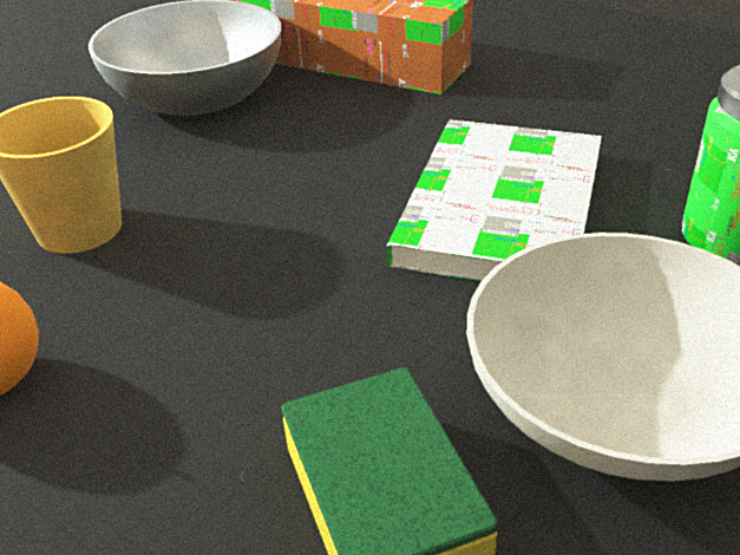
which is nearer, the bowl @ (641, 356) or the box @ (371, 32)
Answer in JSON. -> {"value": "bowl"}
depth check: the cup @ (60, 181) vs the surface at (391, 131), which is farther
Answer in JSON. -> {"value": "surface at (391, 131)"}
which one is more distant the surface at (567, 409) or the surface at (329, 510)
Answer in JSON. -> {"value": "surface at (567, 409)"}
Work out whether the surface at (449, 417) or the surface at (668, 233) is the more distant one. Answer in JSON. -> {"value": "surface at (668, 233)"}
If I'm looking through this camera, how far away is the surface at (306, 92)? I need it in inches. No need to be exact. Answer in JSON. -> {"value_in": 29}
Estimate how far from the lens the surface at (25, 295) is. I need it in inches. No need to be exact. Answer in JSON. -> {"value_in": 21}
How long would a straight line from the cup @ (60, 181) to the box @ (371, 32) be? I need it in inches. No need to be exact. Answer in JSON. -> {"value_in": 13}
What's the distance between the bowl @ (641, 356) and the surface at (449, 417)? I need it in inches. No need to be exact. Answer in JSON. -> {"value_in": 5}
